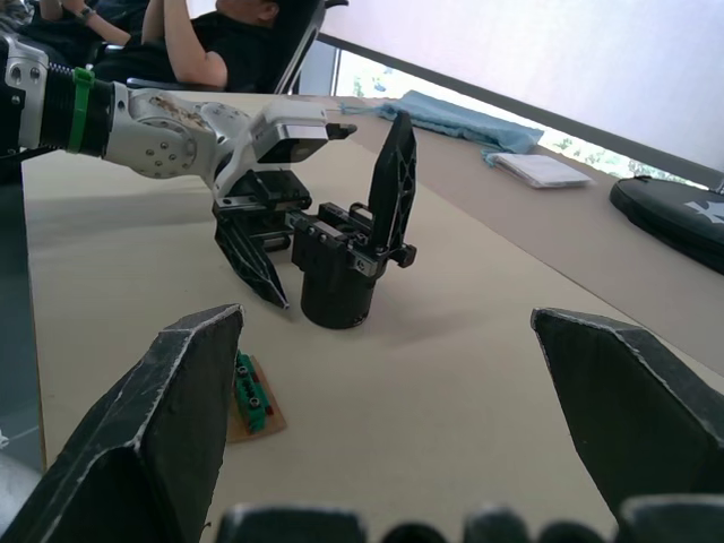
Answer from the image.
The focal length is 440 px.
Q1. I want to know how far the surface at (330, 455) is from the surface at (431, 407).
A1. 0.06 m

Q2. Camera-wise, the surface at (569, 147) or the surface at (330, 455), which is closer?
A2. The surface at (330, 455)

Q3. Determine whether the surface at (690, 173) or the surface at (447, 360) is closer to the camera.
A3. The surface at (447, 360)

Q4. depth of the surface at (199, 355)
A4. 0.08 m

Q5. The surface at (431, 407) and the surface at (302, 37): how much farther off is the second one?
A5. 0.95 m

